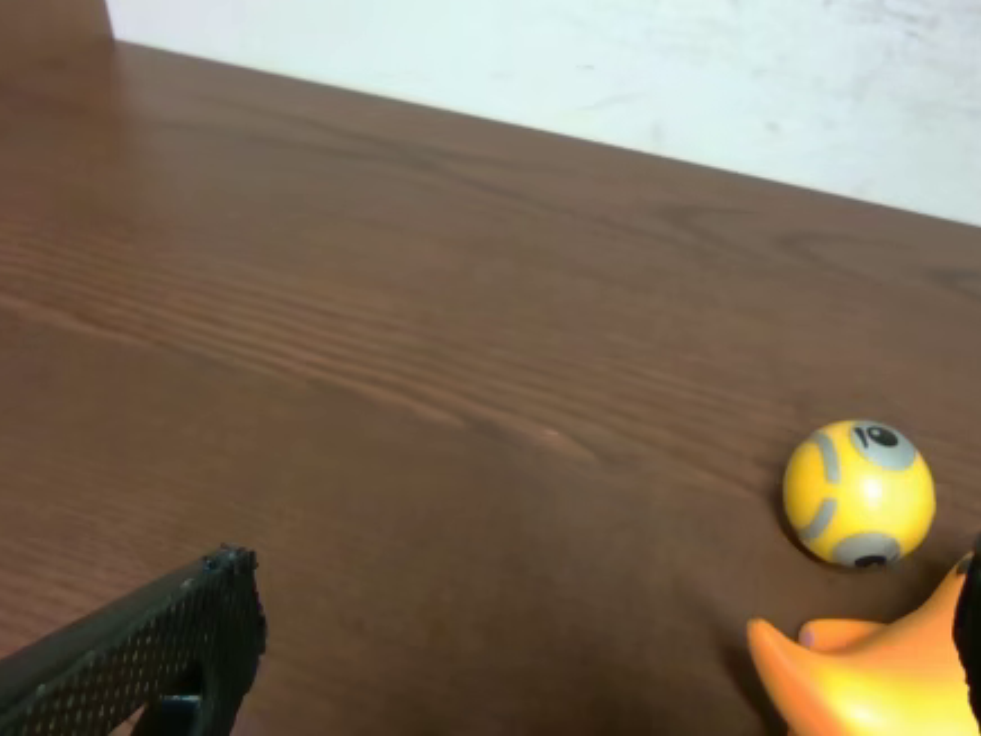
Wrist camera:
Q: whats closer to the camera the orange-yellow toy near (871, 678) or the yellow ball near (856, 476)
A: The orange-yellow toy.
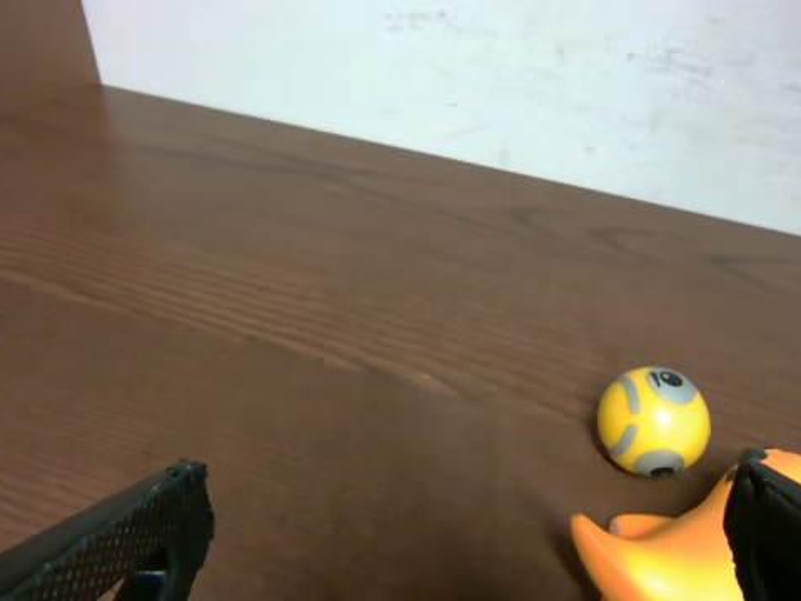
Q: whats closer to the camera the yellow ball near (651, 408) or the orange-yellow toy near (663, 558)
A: The orange-yellow toy.
